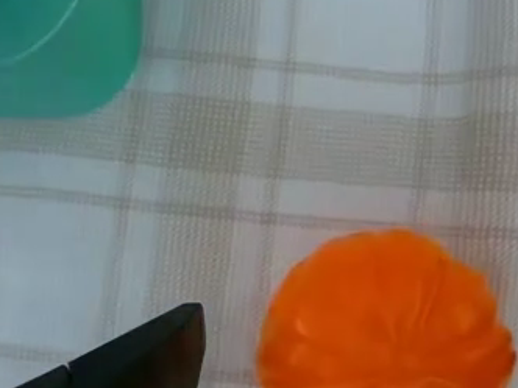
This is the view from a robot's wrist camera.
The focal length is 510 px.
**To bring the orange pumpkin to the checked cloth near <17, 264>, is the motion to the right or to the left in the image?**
Left

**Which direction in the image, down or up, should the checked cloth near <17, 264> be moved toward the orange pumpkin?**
Down

